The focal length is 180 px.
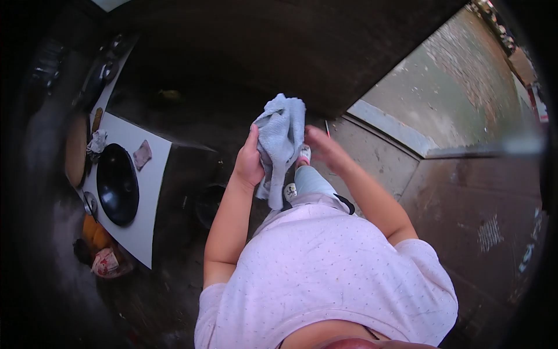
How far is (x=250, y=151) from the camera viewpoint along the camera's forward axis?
1.033 ft

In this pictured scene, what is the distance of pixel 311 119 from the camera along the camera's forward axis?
4.152 ft

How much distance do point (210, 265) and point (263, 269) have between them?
168 millimetres

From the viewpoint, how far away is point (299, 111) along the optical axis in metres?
0.39

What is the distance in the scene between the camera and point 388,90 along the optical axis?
131.1 centimetres

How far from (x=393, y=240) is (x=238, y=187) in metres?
0.33

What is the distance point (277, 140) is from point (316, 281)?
0.24 metres

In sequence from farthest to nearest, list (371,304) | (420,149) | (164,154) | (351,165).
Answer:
(420,149)
(164,154)
(351,165)
(371,304)

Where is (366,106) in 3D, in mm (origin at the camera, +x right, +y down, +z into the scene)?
(706, -538, 1304)

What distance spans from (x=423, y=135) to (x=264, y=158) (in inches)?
68.29

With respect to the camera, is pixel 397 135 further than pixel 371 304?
Yes

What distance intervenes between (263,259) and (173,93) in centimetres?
146.1

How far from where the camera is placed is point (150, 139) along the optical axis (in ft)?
2.04

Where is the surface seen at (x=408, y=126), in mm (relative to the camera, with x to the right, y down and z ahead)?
(1158, -408, 1308)

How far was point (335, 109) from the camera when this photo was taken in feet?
3.70

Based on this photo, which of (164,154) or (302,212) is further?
(164,154)

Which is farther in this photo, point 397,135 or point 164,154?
point 397,135

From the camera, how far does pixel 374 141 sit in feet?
4.30

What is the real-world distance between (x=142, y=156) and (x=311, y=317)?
837 mm

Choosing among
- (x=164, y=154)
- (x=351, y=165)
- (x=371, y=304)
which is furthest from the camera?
(x=164, y=154)

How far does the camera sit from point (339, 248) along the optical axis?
21.7 cm

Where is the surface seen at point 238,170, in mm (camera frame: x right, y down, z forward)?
(-82, 1, 326)

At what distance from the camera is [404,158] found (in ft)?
4.21
